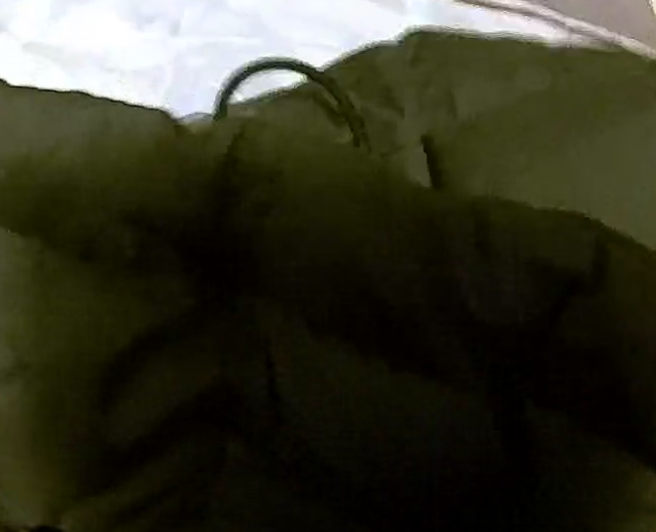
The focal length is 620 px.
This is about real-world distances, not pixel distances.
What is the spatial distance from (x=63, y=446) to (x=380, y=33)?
0.247 m

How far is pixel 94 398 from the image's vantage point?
0.120 meters

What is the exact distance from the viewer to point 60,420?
11.8 centimetres

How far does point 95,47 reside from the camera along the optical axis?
26.6cm

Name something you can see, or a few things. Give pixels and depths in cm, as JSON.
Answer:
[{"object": "black drawcord", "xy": [254, 68], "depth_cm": 25.8}]

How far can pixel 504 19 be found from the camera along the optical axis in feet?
1.053

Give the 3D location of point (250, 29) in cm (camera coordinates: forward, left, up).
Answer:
(28.1, 3.4, 11.5)

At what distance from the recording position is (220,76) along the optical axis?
26.1 centimetres

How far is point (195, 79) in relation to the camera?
0.258 meters

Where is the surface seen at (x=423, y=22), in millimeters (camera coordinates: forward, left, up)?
(304, -51, 128)

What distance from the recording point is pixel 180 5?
0.945ft

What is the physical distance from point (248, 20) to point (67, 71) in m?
0.089

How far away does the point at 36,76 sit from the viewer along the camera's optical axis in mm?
253
